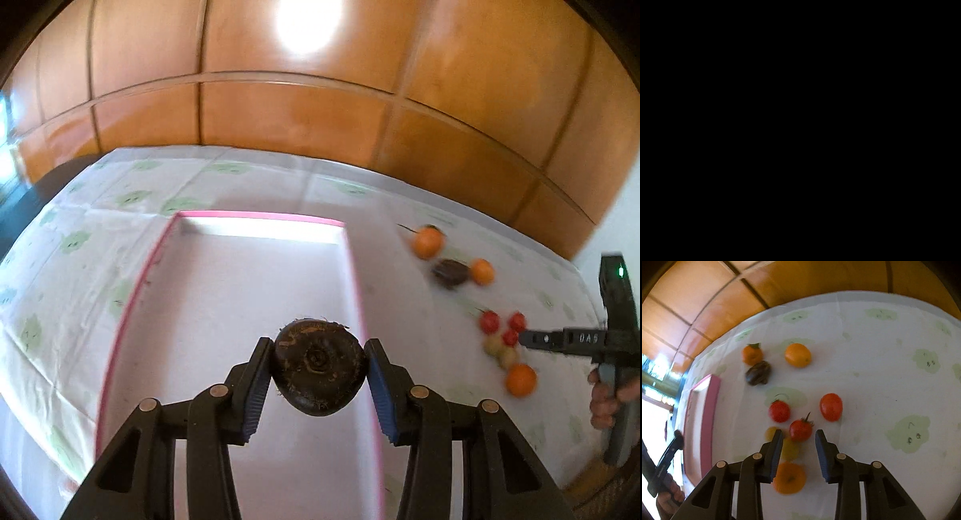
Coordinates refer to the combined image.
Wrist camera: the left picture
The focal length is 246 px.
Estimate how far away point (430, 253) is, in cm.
28.4
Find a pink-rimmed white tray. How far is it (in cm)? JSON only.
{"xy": [256, 218], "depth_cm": 24.3}
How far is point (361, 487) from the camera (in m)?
0.12
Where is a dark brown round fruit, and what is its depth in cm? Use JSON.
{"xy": [318, 370], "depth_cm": 9.4}
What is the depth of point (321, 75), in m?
0.32
